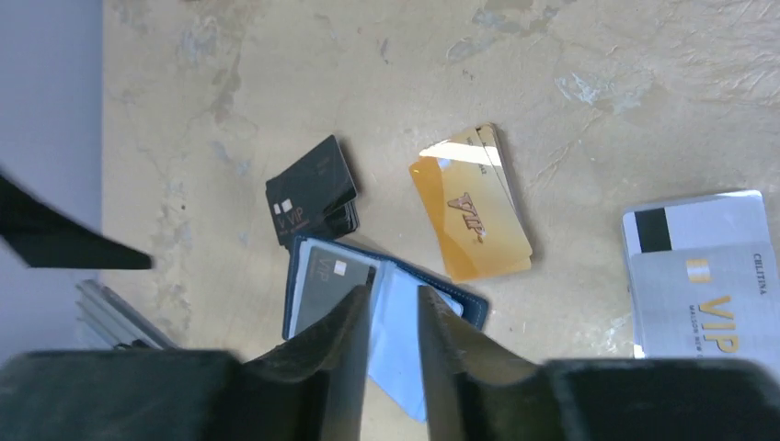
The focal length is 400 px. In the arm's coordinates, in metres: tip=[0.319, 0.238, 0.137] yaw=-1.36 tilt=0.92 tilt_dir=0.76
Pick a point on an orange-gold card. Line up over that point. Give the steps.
Orange-gold card: at (483, 243)
Going straight down, the gripper lands at: (501, 258)
Gap right in the picture ≈ -0.011 m
Gap up in the picture ≈ 0.009 m
Picture right, in the arm's axes = (cos(yaw), sin(yaw)) = (cos(-1.36), sin(-1.36)) = (0.209, -0.978)
Picture up, in the arm's axes = (-sin(yaw), cos(yaw)) = (0.978, 0.209)
Move = gap right × picture right + gap up × picture up = -0.011 × (0.209, -0.978) + 0.009 × (0.978, 0.209) = (0.007, 0.013) m
New position = tip + move = (0.319, 0.238) + (0.007, 0.013) = (0.326, 0.251) m
Length of the move = √(0.007² + 0.013²) = 0.015 m
Lined up before the move (within 0.02 m)? 0.015 < 0.02, so yes
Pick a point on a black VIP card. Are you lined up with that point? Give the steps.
Black VIP card: at (310, 192)
Going straight down, the gripper lands at: (501, 258)
Gap right in the picture ≈ -0.160 m
Gap up in the picture ≈ 0.041 m
Picture right, in the arm's axes = (cos(yaw), sin(yaw)) = (cos(-1.36), sin(-1.36)) = (0.209, -0.978)
Picture up, in the arm's axes = (-sin(yaw), cos(yaw)) = (0.978, 0.209)
Move = gap right × picture right + gap up × picture up = -0.160 × (0.209, -0.978) + 0.041 × (0.978, 0.209) = (0.007, 0.165) m
New position = tip + move = (0.319, 0.238) + (0.007, 0.165) = (0.326, 0.403) m
Length of the move = √(0.007² + 0.165²) = 0.165 m
Lined up (within 0.02 m)? 0.165 ≥ 0.02, so no
